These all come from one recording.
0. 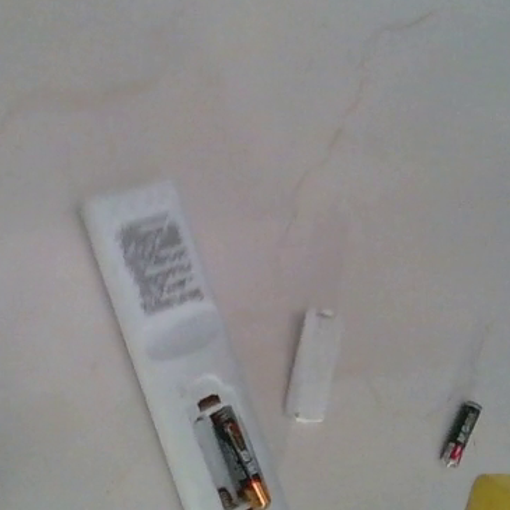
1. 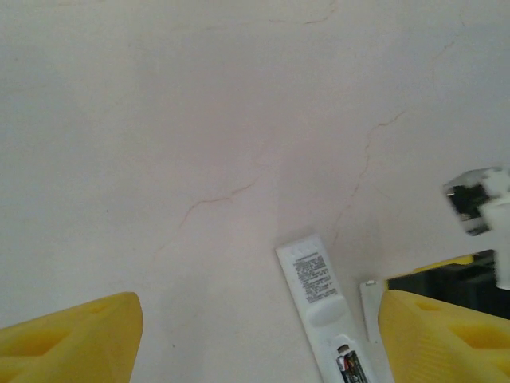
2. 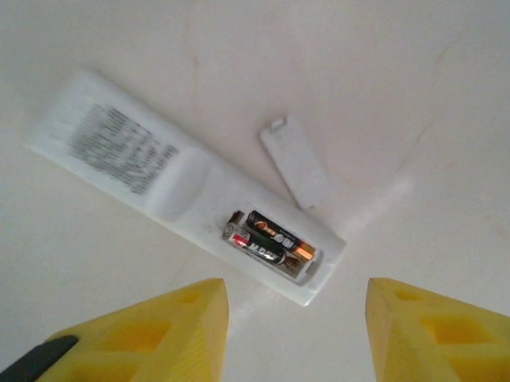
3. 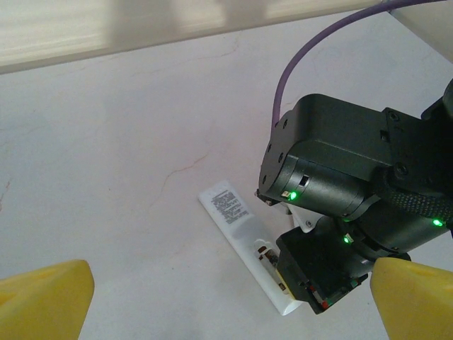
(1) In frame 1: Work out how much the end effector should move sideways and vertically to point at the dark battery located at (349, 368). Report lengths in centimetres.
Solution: 8 centimeters to the right, 20 centimeters down
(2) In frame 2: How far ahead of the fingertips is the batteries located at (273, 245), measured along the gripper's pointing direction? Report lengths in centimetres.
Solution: 10 centimeters
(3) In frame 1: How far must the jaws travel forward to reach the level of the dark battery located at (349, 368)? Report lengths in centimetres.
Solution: 12 centimeters
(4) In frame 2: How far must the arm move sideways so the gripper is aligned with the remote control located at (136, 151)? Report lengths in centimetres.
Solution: 8 centimeters to the left
